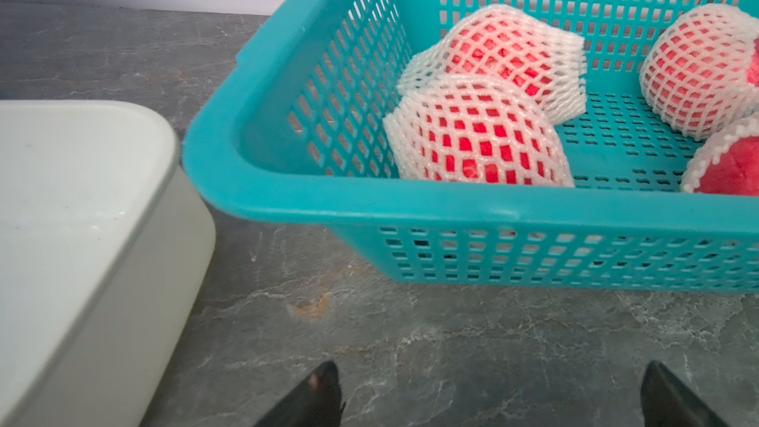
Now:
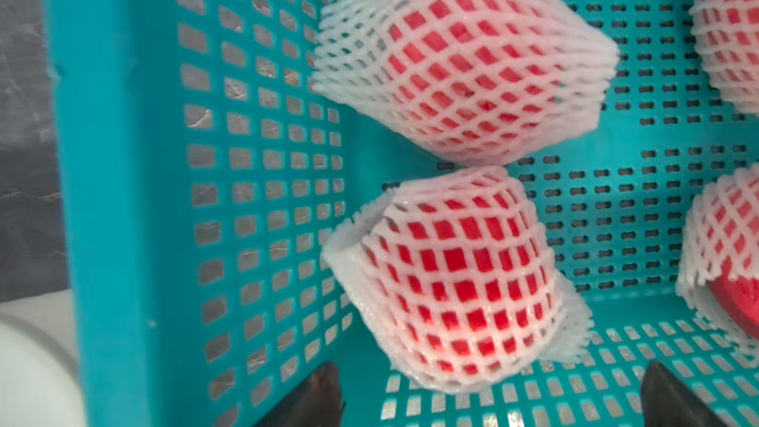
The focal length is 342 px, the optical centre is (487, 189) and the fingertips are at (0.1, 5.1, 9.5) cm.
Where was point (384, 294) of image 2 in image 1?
[419, 132]
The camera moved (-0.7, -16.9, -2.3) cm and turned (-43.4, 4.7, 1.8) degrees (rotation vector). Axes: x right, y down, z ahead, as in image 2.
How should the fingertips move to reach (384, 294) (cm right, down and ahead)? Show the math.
Match in image 1: (419, 132)
Lens distortion: small
With the camera's turn undone = (419, 132) rotated by (43.4, -4.7, -1.8) degrees = (324, -267)
Parallax in y = -267 - 294 = -561 px
Pixels from centre = -267 - 189 = -456 px
Depth = (focal length × move down - pixels from centre × move ahead) / parallax = (342 × (-16.9) - (-456) × (-2.3)) / (-561) = (-5779.8 - 1048.8) / (-561) = -6828.6 / (-561) = 12.2 cm
Right of the camera ≈ -3.7 cm
Down from the camera ≈ 3.5 cm
From the fingertips = (right, down, depth) - fingertips = (-3.7, 3.5, 12.2) - (0.1, 5.1, 9.5) = (-3.8, -1.6, 2.7) cm
Is that point where the fingertips would close? no
